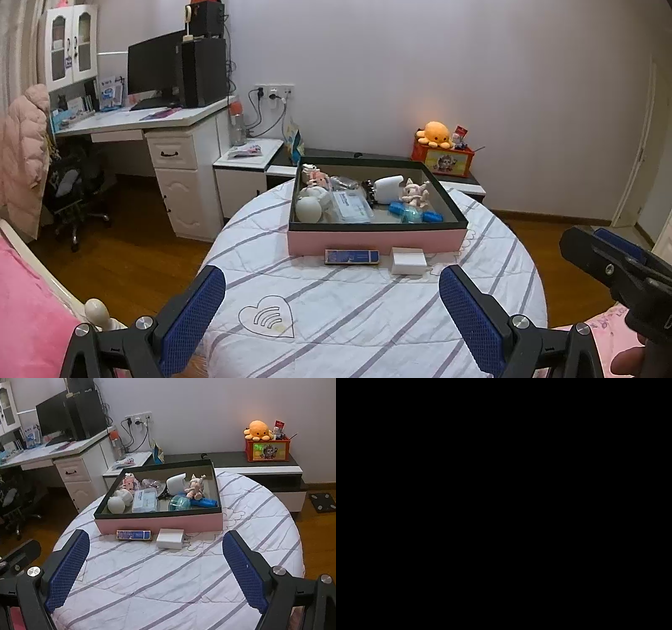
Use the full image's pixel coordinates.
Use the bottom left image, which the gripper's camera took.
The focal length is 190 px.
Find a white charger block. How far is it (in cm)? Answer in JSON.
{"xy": [171, 538], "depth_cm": 35.5}
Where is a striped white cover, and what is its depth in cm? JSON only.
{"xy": [174, 594], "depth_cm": 26.3}
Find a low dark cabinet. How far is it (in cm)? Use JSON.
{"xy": [266, 468], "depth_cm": 109.8}
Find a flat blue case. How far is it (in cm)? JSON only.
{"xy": [134, 535], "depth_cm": 39.2}
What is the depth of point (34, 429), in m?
1.940
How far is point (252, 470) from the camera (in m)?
1.111
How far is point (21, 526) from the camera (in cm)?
177.7
